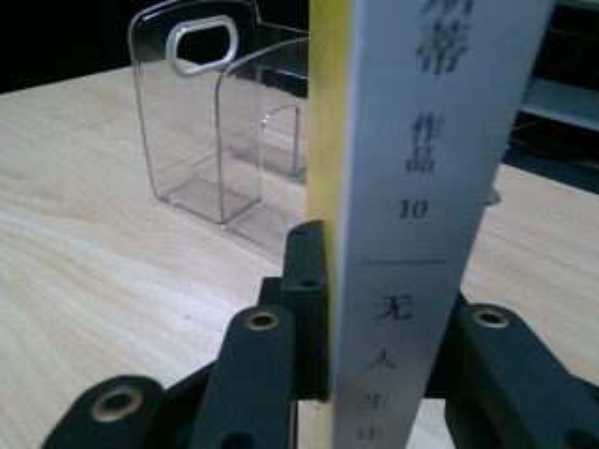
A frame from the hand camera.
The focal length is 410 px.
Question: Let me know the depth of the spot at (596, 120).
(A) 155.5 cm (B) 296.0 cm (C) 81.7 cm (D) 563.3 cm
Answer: A

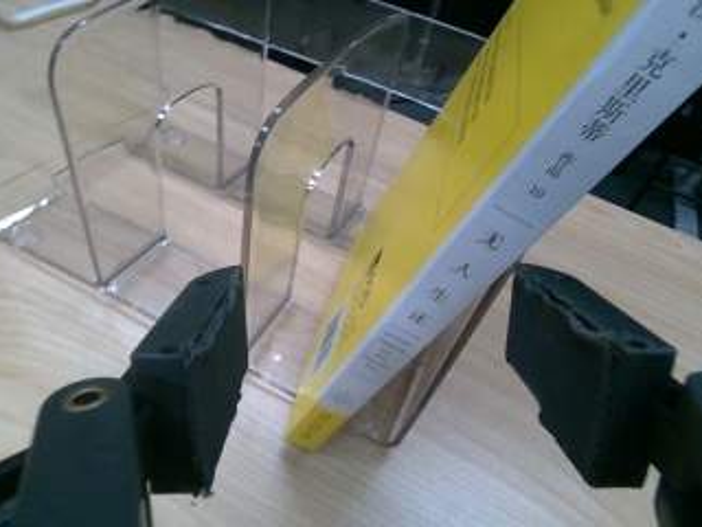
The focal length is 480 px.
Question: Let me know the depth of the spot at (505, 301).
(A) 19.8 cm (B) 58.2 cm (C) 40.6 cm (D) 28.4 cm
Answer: D

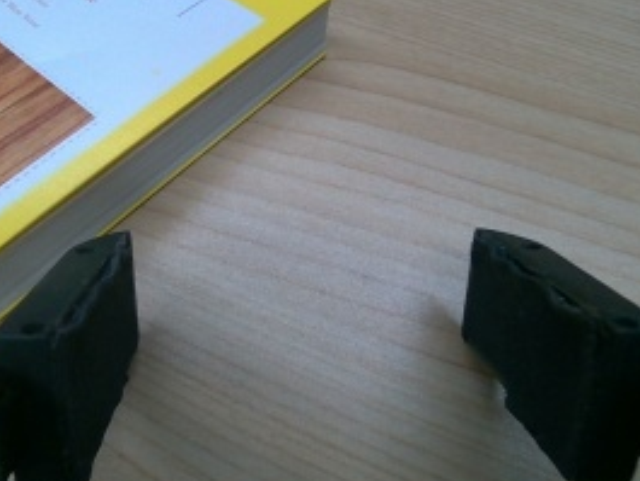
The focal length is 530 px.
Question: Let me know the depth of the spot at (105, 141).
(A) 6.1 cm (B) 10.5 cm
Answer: B

